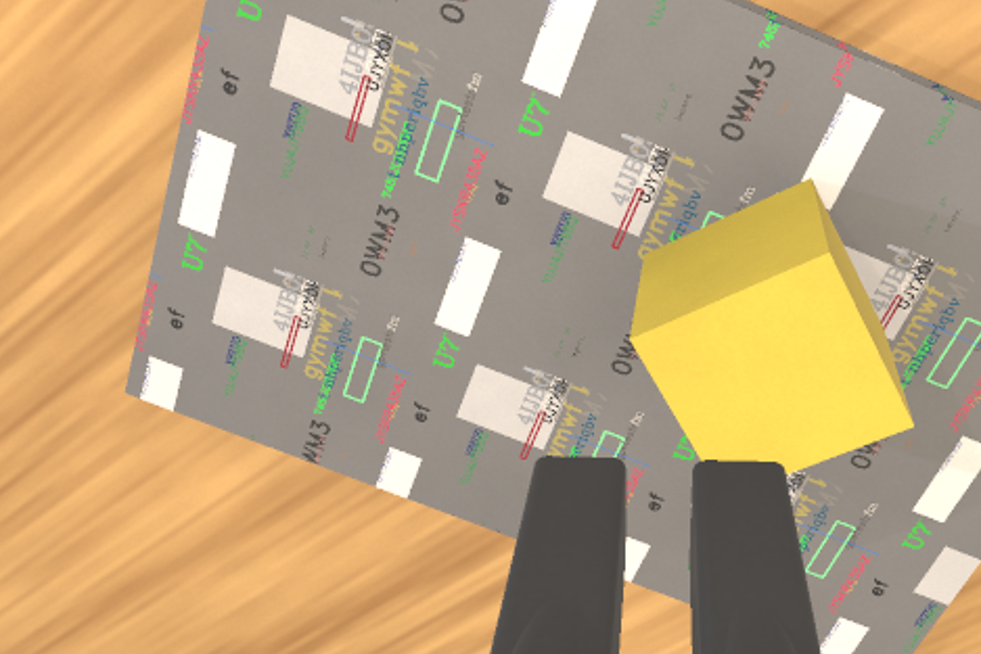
From the fingertips, how far forward (along the gripper axis) is the book in cm? Say it as you would aloud. Answer: twelve centimetres
From the fingertips, how far forward (along the gripper axis) is the cube in cm? Say it as you would aloud. Answer: eight centimetres
From the fingertips, how far forward (along the gripper axis) is point 680,327 in cm? Say it as you would aloud. Answer: eight centimetres
From the fingertips, how far forward (along the gripper axis) is point 88,611 in cm? Say it as you would aloud. Answer: fifteen centimetres
